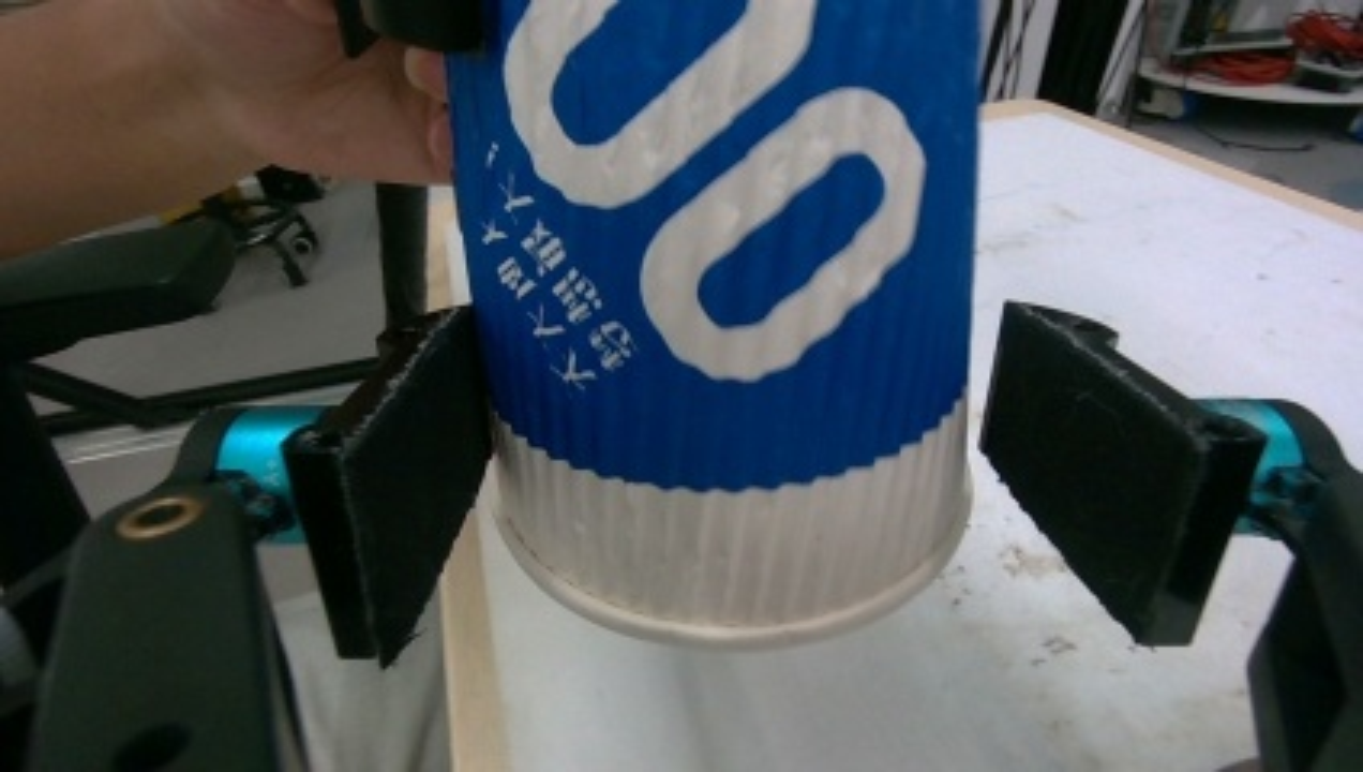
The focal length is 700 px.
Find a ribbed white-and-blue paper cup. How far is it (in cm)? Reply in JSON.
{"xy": [718, 165], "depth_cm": 7.2}
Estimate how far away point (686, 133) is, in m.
0.072
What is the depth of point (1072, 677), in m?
0.201
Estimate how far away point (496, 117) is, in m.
0.079
